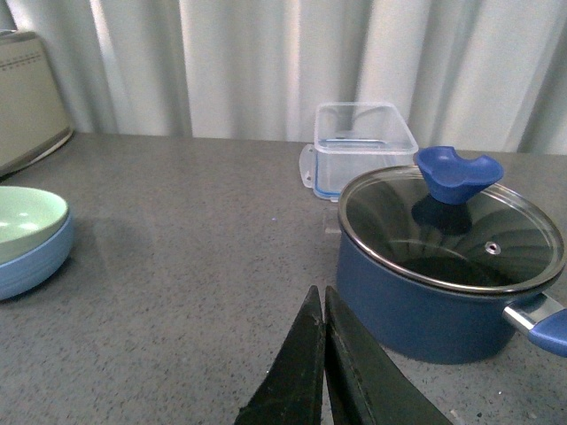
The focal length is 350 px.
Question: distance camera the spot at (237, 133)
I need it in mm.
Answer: It's 682 mm away.

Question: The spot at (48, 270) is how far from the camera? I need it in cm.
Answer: It's roughly 32.5 cm from the lens.

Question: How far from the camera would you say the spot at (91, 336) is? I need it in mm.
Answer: The camera is 296 mm from the spot at (91, 336).

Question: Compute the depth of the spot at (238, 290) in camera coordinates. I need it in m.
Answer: Roughly 0.341 m from the viewpoint.

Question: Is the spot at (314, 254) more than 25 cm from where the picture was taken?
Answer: Yes

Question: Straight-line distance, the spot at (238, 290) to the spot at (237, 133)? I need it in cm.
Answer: Somewhere around 41.5 cm.

